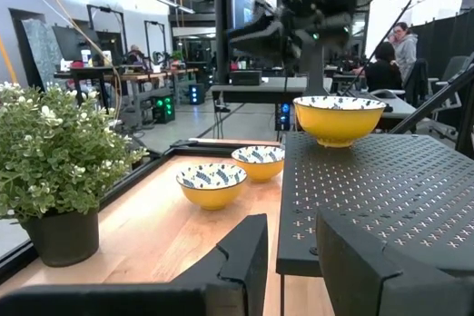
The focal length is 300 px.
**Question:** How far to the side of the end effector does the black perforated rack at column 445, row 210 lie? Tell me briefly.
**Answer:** Just about 5.4 in to the right.

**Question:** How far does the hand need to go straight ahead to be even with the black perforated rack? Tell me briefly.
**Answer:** Roughly 4.4 in.

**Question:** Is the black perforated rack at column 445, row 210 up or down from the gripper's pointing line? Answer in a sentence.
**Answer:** The gripper should go down.

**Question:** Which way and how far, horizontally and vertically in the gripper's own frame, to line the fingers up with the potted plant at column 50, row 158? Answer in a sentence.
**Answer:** It's 8.7 in to the left and 1.4 in down in the gripper's frame.

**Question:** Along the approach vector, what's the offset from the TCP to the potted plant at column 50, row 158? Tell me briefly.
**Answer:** The potted plant at column 50, row 158: 7.0 in.

